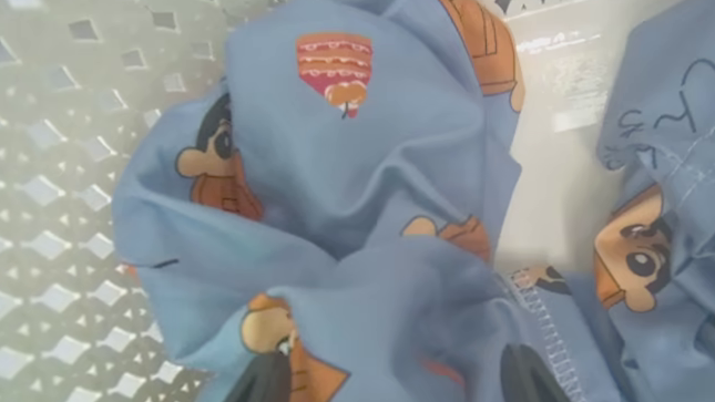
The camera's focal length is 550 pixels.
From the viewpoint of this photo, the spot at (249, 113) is 14.4cm away.
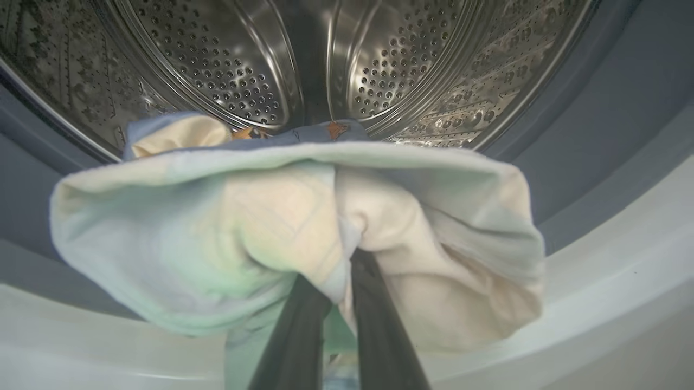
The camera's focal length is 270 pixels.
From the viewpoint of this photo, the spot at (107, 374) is 16.6cm away.
